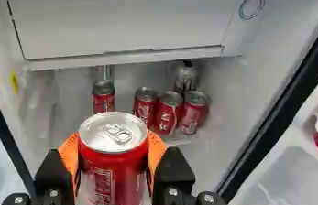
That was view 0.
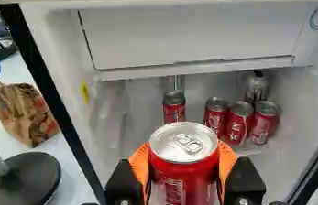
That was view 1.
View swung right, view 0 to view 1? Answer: no
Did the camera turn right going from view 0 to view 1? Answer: no
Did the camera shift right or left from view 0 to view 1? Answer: left
